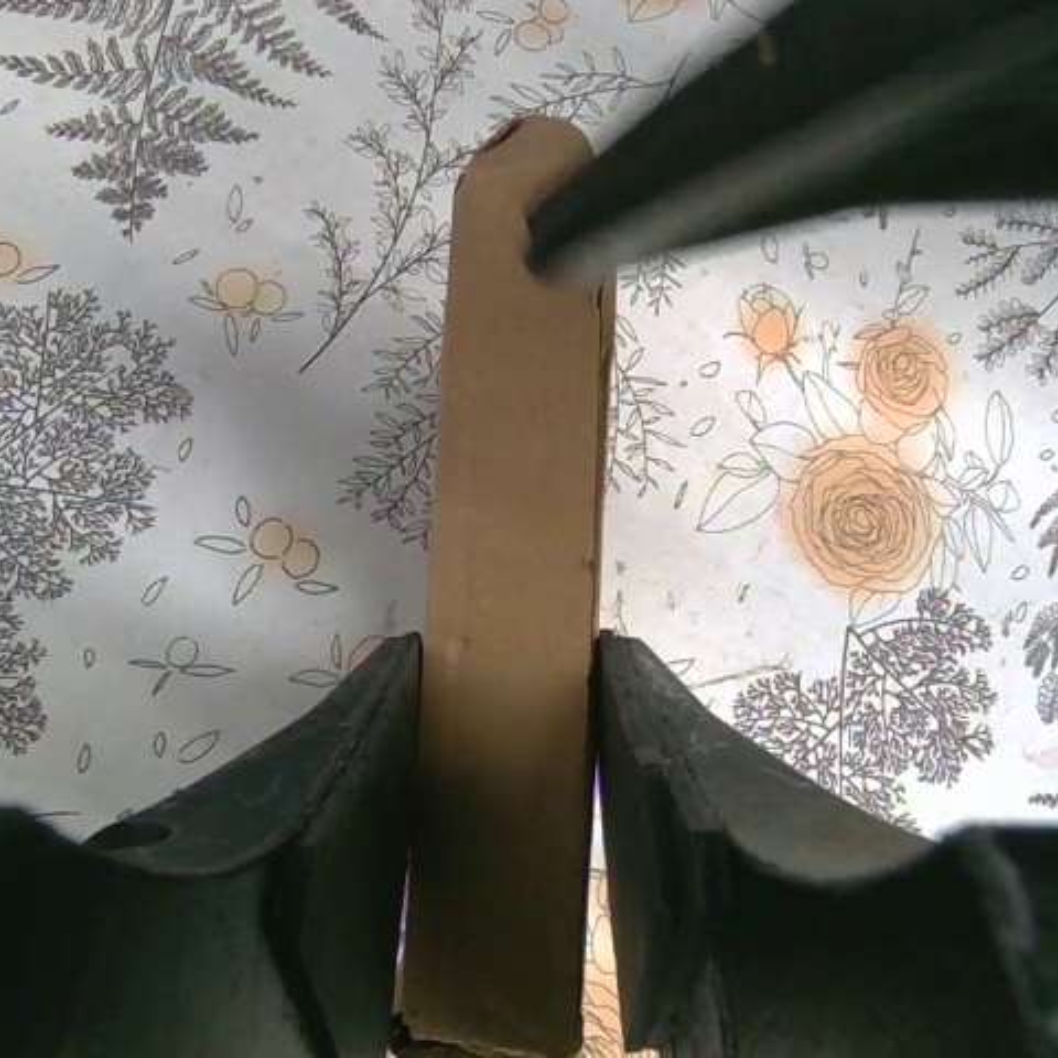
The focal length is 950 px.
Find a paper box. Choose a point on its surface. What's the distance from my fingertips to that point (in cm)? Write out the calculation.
Where the fingertips would meet: pixel (519, 658), depth: about 14.9 cm
Paper box: pixel (516, 441), depth: about 13.4 cm
Forward = object depth - fingertip depth = 13.4 - 14.9 = -1.5 cm
Right of the fingertips: about 0.0 cm
Down from the fingertips: about -3.2 cm
Straight-line distance = sqrt(forward^2 + right^2 + down^2) = sqrt((-1.5)^2 + 0.0^2 + (-3.2)^2) = 3.5 cm
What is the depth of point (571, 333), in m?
0.137
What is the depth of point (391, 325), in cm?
23.0
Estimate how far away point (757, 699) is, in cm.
23.0
